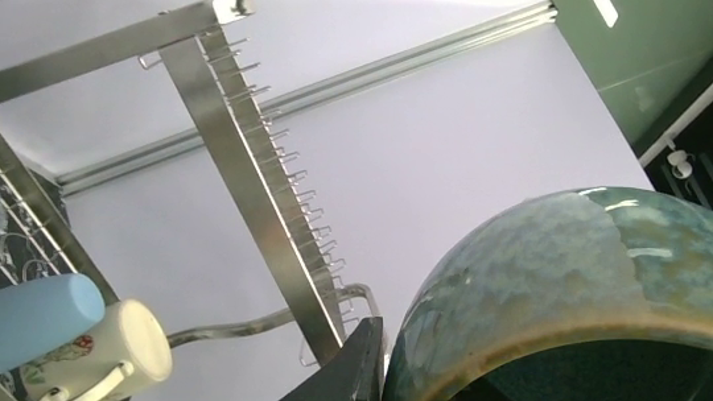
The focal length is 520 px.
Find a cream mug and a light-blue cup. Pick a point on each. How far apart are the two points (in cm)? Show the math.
Cream mug: at (102, 348), depth ≈ 52.7 cm
Light-blue cup: at (42, 319), depth ≈ 47.1 cm
Difference in the image plane ≈ 4.1 cm
Depth difference = 52.7 - 47.1 = 5.6 cm
Total distance = √(difference in the image plane² + depth difference²) = √(4.1² + 5.6²) = 6.9 cm
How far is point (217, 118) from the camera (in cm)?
41.4
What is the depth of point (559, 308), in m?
0.08
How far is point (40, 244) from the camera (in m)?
0.69
